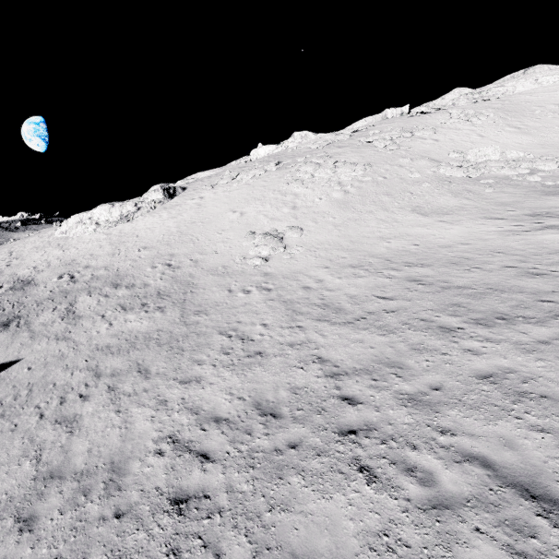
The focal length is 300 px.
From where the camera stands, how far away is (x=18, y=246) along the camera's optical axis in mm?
36436

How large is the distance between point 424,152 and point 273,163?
51.7 feet

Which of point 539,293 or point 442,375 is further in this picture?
point 539,293

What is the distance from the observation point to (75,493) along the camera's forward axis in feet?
23.6

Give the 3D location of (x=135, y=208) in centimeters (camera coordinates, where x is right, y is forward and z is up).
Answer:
(-1626, 3316, 806)

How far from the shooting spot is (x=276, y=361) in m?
10.5

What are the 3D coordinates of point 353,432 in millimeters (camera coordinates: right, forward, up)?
(1836, 7300, -3776)

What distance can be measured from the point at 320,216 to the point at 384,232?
537cm

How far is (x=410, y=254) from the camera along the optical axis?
1634cm

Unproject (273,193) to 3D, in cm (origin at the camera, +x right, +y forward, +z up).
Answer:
(-58, 2817, 823)

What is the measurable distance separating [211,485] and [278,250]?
14.3 metres

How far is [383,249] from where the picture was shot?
57.1 feet

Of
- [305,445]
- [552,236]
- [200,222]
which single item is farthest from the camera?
[200,222]

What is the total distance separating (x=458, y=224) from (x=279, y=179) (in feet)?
58.9

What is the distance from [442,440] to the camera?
6.65m

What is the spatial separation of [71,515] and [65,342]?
9.52 metres

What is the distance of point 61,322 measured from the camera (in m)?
15.9

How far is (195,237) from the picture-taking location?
24.3 metres

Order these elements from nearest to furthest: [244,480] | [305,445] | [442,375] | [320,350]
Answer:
[244,480]
[305,445]
[442,375]
[320,350]

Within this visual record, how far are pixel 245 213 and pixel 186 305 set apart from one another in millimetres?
12710

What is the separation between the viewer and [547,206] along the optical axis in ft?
59.8

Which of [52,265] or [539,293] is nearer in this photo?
[539,293]

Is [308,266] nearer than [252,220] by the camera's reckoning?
Yes
